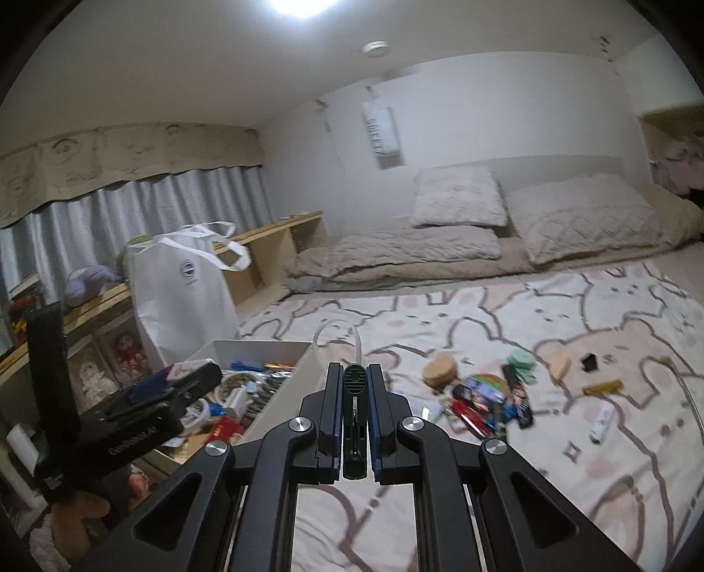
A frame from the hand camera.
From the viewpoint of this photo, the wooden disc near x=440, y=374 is forty-four centimetres away.
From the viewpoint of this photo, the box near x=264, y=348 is fifty-two centimetres away.
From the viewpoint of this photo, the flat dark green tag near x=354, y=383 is eleven centimetres away.
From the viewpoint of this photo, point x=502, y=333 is fifty-two centimetres away.
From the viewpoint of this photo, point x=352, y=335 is seventy-two centimetres away.
